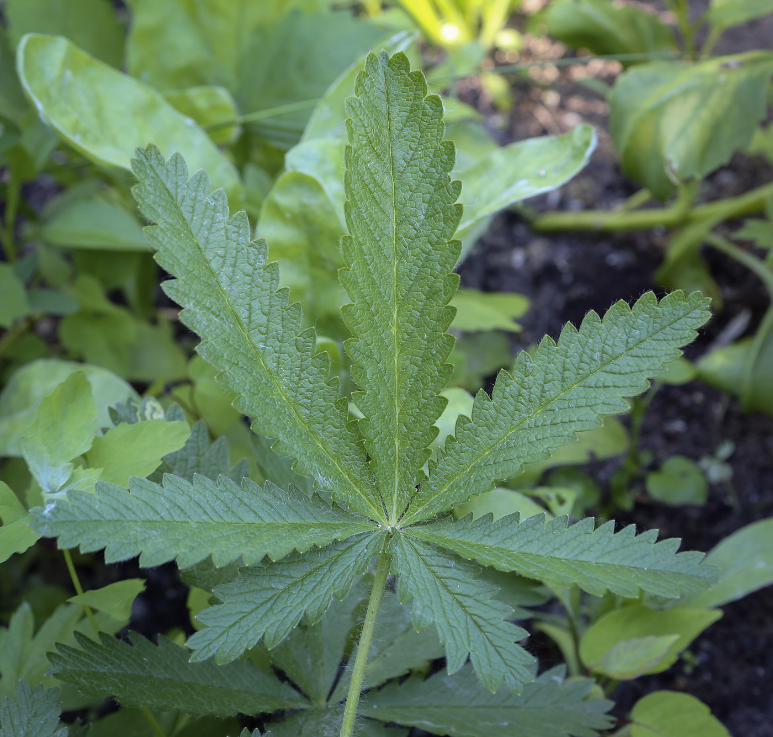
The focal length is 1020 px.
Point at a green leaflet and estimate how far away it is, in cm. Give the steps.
Pixel: (397, 267)
Edges: (397, 55), (397, 518)
Size in the image = 518 - 55 = 463 px
Physical size ≈ 10.1 cm
Distance = focal length × physical size / size in the image = 1020 × 10.1 / 463 = 22.3 cm
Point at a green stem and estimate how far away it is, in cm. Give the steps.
Pixel: (79, 589)
Edges: (64, 549), (98, 634)
Size in the image = √((98 - 64)² + (634 - 549)²) = 92 px
Physical size ≈ 2.1 cm
Distance = focal length × physical size / size in the image = 1020 × 2.1 / 92 = 23.3 cm
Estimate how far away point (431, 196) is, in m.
0.221
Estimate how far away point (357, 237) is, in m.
0.222
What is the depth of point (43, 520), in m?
0.206
